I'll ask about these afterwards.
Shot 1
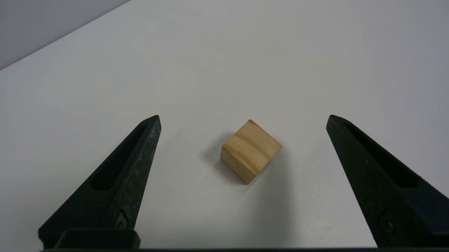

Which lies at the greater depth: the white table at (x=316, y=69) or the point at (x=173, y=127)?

The white table at (x=316, y=69)

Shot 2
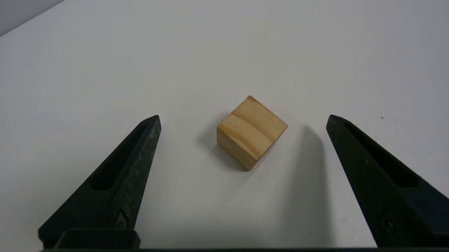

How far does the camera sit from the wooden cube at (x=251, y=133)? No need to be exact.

~11 cm

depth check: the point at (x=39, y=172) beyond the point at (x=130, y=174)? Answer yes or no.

Yes

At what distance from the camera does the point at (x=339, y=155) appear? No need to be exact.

~11 cm

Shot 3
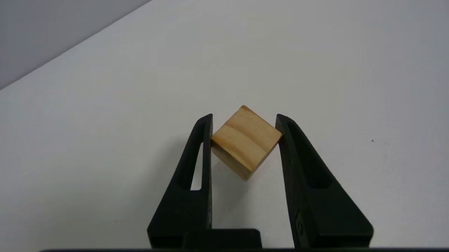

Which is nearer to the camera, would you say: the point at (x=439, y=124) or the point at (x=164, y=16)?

The point at (x=439, y=124)

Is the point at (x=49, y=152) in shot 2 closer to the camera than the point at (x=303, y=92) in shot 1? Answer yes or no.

Yes

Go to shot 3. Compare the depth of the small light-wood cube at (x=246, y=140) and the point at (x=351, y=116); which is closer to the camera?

The small light-wood cube at (x=246, y=140)

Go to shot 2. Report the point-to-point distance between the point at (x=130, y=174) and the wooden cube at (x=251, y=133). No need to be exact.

~6 cm

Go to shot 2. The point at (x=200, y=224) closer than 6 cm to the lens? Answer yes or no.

No

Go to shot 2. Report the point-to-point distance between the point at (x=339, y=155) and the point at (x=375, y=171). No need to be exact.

~3 cm

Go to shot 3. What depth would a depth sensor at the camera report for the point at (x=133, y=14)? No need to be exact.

~21 cm

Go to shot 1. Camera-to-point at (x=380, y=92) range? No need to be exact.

~19 cm

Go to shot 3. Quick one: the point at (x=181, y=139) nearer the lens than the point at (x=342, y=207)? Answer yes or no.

No

